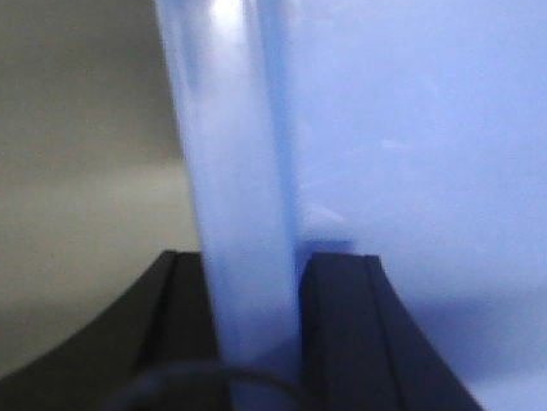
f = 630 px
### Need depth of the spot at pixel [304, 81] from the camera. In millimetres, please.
123 millimetres

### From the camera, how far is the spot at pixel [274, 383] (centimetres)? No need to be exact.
9 centimetres

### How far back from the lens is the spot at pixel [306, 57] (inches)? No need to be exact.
5 inches

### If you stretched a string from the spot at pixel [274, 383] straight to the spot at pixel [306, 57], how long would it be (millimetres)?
60 millimetres

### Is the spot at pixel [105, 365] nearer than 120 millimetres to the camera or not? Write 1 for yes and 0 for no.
1

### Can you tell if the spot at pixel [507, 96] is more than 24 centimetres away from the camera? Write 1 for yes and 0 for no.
0

